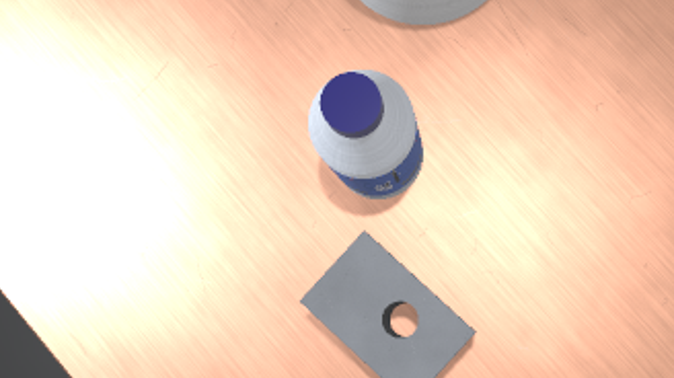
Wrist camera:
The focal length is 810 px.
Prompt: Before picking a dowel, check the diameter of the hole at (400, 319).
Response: 2.1 centimeters.

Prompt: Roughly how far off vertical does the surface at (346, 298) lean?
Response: 90 deg.

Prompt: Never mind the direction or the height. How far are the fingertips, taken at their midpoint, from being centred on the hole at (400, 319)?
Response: 3.7 centimeters.

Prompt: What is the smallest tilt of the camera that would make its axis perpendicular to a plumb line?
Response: 77 deg.

